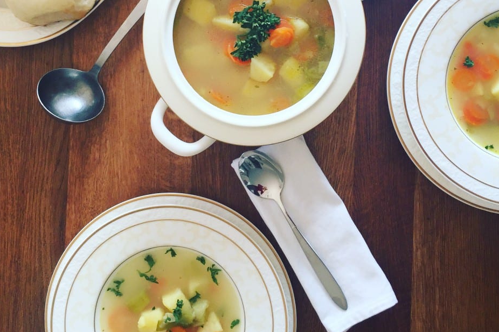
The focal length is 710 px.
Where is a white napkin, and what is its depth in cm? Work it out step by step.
Position in the image: (324, 240)
Edges: (273, 144), (365, 319)
Apparent span = sqrt((365 - 273)^2 + (319 - 144)^2) = 198 px
Physical span ≈ 22.4 cm
Distance from the camera = focal length * physical span / apparent span = 710 * 22.4 / 198 = 80.3 cm
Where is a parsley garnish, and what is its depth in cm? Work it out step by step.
Position in the image: (255, 28)
Edges: (241, 59), (264, 2)
Apparent span = sqrt((264 - 241)^2 + (59 - 2)^2) = 61 px
Physical span ≈ 6.1 cm
Distance from the camera = focal length * physical span / apparent span = 710 * 6.1 / 61 = 71.0 cm
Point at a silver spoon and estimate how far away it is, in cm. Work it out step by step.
Position in the image: (271, 188)
Edges: (246, 152), (346, 309)
Apparent span = sqrt((346 - 246)^2 + (309 - 152)^2) = 186 px
Physical span ≈ 20.9 cm
Distance from the camera = focal length * physical span / apparent span = 710 * 20.9 / 186 = 79.8 cm
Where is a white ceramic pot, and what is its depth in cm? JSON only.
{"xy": [336, 65], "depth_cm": 67.7}
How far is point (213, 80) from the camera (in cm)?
70.8
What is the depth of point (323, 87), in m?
0.678
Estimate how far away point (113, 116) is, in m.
0.832
